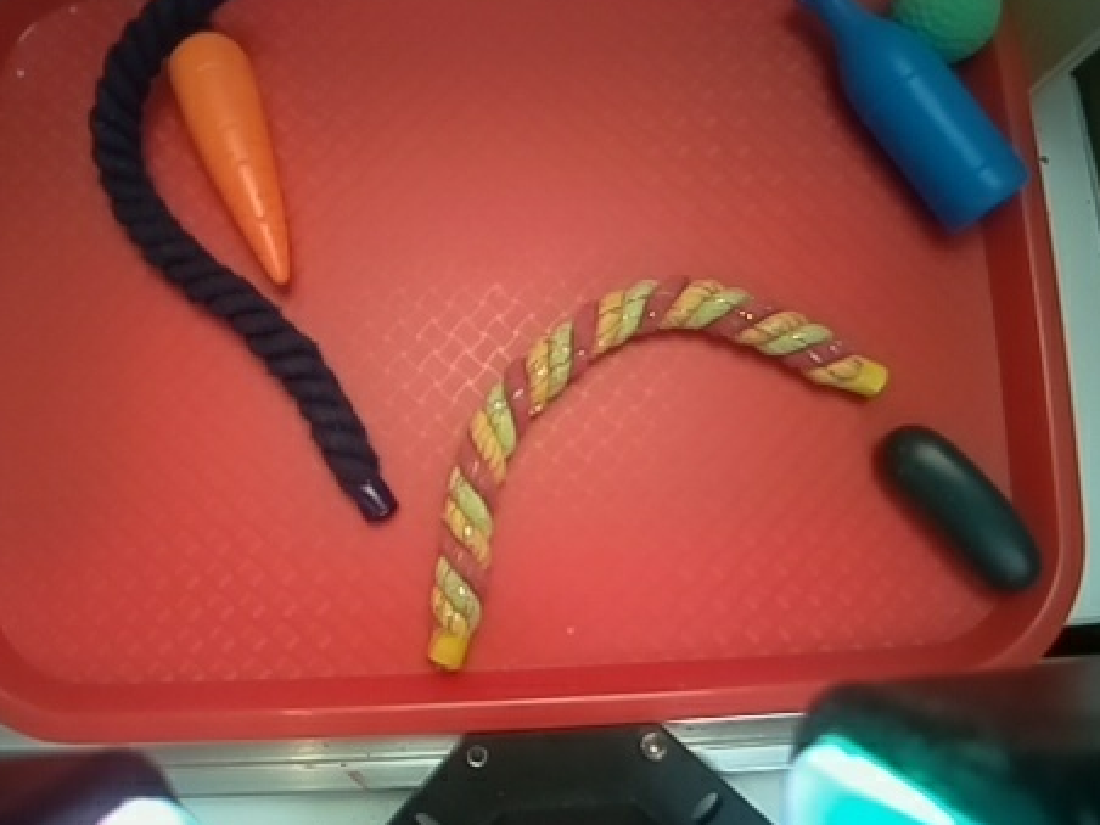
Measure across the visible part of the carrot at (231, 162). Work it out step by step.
True span ≈ 2.6 cm
Edges: (205, 171), (274, 148)
Span in pixels = √((274 − 205)² + (171 − 148)²) = 73 px
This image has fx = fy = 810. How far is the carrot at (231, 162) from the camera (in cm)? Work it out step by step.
Distance = focal length × true span ÷ span in pixels = 810 × 2.6 ÷ 73 = 28.8 cm
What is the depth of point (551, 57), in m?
0.29
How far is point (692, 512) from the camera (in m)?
0.28
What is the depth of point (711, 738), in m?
0.28
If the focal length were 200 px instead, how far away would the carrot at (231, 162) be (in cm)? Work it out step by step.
Distance = focal length × true span ÷ span in pixels = 200 × 2.6 ÷ 73 = 7.1 cm
